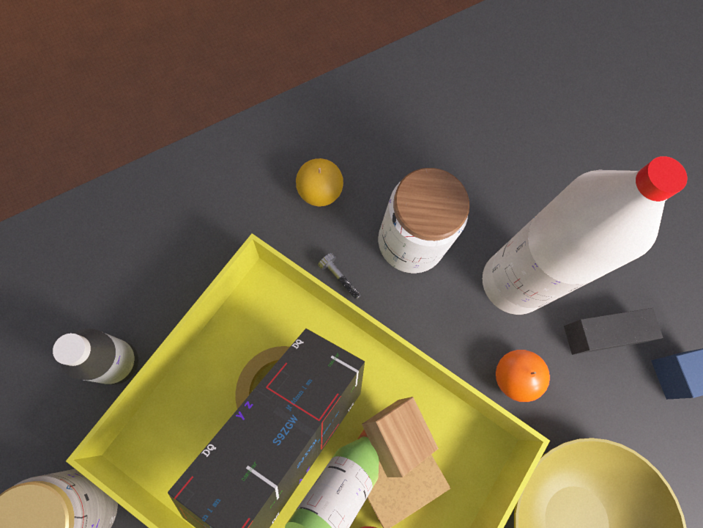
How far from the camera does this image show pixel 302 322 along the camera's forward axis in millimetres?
646

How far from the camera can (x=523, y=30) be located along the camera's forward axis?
803 mm

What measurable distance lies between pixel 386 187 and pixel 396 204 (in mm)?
157

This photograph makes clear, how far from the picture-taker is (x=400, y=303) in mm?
664

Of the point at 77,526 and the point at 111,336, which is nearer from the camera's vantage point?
the point at 77,526

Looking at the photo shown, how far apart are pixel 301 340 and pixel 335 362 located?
0.044 m

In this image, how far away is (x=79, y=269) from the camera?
651mm

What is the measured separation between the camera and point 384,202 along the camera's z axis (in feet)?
2.309

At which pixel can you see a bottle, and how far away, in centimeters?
(582, 235), 44.5 centimeters

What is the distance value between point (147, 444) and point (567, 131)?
2.292 ft

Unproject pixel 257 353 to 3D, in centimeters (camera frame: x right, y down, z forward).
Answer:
(-11.5, 11.0, 63.2)

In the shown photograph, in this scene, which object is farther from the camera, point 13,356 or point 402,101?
point 402,101

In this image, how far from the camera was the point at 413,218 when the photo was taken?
1.820 ft

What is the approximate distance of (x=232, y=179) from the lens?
700mm

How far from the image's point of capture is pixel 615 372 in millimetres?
656

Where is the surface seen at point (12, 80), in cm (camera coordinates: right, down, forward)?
(-93.2, -50.3, 142.0)

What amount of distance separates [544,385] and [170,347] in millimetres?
426
